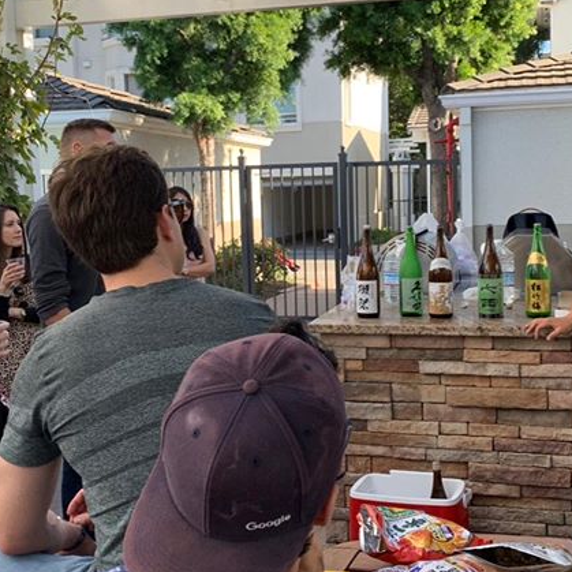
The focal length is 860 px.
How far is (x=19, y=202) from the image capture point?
6551 millimetres

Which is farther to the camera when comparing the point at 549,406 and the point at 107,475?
the point at 549,406

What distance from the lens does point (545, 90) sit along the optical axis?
10174 mm

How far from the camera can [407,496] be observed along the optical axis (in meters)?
2.92

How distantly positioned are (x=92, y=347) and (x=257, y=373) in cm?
82

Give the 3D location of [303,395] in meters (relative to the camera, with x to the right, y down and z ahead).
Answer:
(0.02, 0.12, 0.94)

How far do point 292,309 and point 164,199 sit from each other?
1142 centimetres

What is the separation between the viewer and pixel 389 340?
3.58 metres

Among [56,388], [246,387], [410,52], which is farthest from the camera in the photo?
[410,52]

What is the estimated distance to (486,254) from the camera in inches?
142

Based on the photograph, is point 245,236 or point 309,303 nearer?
point 245,236

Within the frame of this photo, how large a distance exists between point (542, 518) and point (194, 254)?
277 cm

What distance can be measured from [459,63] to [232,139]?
19.0 ft

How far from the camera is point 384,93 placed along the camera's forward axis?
1226 inches

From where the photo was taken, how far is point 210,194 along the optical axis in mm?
15008

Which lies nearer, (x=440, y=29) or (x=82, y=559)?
(x=82, y=559)

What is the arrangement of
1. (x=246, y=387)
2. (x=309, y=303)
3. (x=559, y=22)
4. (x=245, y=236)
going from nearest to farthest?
1. (x=246, y=387)
2. (x=245, y=236)
3. (x=309, y=303)
4. (x=559, y=22)

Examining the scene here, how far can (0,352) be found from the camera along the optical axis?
2.65 metres

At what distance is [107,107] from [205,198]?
249 centimetres

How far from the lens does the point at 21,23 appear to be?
22.8ft

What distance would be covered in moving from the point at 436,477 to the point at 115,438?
4.62 ft

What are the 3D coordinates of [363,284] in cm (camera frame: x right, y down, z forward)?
(33, -1, 365)

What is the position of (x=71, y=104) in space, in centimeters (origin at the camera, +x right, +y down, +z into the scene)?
(-357, -302, 1414)
